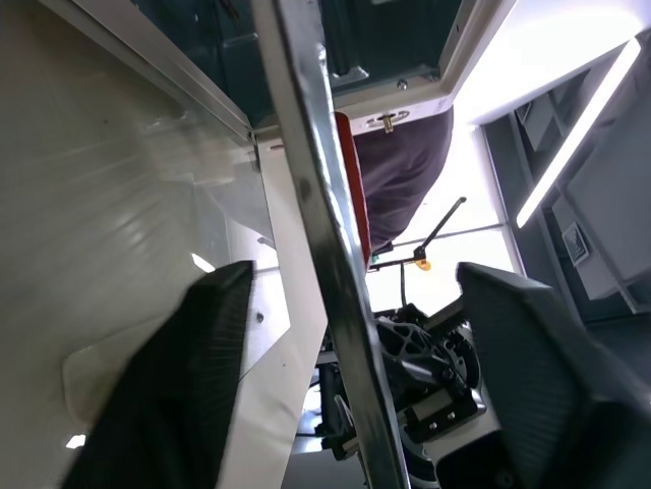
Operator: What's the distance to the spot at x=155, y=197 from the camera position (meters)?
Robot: 0.187
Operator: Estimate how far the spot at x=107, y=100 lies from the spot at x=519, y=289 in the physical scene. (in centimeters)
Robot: 16.7
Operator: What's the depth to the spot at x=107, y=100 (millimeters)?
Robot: 162
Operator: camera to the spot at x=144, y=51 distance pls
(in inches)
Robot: 7.2
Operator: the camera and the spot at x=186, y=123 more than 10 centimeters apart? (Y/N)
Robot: Y.
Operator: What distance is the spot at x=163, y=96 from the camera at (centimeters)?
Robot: 20.3
